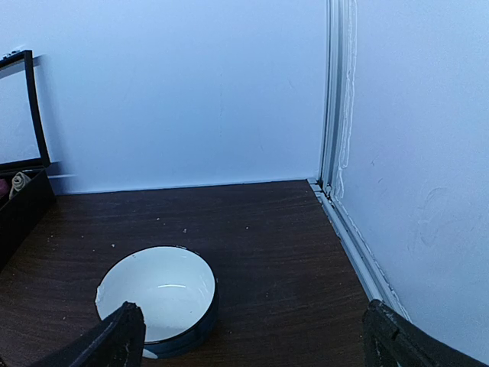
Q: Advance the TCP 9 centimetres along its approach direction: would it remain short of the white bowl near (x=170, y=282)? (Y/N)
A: Y.
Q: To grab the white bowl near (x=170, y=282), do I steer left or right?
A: left
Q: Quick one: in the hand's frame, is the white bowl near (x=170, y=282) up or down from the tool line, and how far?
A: 10.8 centimetres down.
